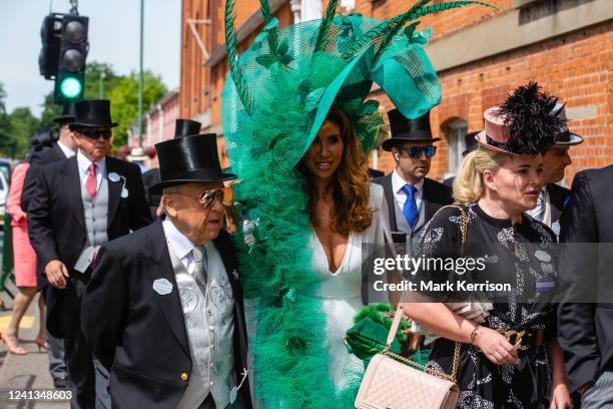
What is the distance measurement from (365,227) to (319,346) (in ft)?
2.04

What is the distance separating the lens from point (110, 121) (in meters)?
7.03

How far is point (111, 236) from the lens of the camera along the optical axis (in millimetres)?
6746

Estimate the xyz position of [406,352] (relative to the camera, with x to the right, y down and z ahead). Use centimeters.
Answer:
(46, 69, 415)

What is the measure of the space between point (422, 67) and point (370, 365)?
4.91 ft

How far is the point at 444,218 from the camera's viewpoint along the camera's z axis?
3.91 meters

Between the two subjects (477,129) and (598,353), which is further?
(477,129)

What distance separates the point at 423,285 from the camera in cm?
392

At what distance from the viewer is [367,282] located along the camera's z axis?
170 inches

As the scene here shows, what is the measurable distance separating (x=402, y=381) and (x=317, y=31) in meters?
1.72

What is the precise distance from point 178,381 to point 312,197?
3.66 feet

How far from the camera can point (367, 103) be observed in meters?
4.48

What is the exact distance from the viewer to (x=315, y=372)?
4.09 meters

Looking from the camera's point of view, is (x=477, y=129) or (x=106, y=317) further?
(x=477, y=129)

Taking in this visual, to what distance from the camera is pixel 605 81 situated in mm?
8375

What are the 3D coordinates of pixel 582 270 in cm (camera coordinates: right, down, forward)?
(120, 28, 387)

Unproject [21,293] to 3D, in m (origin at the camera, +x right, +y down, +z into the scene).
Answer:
(-2.98, 0.93, 9.33)

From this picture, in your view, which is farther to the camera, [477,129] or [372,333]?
[477,129]

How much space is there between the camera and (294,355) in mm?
4129

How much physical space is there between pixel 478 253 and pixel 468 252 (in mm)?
44

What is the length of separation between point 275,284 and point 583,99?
18.4ft
